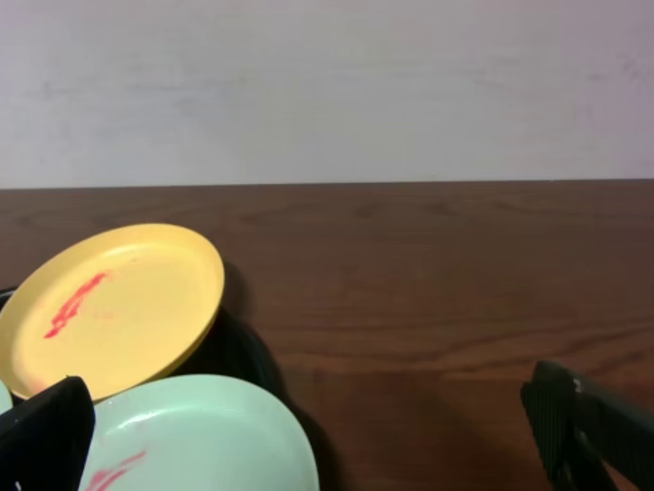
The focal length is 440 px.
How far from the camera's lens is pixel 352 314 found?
0.38 meters

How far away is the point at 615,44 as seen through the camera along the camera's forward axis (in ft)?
1.72

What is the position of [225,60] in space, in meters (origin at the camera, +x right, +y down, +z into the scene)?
(-0.125, -0.226, 0.532)

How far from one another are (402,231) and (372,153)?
142mm

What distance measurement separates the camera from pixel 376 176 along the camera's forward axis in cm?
60.7

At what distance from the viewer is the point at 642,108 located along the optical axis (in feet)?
1.84

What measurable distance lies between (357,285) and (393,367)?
0.341 feet

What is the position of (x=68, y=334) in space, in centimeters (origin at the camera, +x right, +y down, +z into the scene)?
(-20.2, 7.0, 33.2)

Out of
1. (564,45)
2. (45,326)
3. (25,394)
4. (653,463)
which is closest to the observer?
(653,463)

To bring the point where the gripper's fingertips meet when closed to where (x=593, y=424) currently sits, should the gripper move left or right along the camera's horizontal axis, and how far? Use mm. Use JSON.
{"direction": "right", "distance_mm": 52}

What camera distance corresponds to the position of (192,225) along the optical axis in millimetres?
531

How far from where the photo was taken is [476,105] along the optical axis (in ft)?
1.83

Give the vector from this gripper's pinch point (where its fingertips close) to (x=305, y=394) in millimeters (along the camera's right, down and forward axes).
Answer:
(-8, 69, 211)

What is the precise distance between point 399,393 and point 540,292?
174 millimetres

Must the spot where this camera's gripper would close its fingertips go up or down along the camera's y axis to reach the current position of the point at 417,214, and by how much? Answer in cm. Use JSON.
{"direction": "up", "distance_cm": 7.1}

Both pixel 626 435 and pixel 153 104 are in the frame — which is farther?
pixel 153 104

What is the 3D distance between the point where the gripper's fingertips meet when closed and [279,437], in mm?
161

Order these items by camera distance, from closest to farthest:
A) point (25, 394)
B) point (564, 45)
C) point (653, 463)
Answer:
1. point (653, 463)
2. point (25, 394)
3. point (564, 45)

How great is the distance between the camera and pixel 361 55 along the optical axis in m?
0.53

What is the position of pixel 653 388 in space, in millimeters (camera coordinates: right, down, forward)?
(214, 94, 304)

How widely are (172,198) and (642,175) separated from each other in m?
0.63

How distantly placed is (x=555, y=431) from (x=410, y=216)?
450 mm

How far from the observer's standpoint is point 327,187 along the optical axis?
0.61 metres

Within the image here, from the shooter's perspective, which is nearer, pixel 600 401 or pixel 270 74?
pixel 600 401

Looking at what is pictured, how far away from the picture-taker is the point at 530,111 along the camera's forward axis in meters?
0.56

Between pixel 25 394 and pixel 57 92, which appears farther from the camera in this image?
pixel 57 92

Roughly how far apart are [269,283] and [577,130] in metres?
0.44
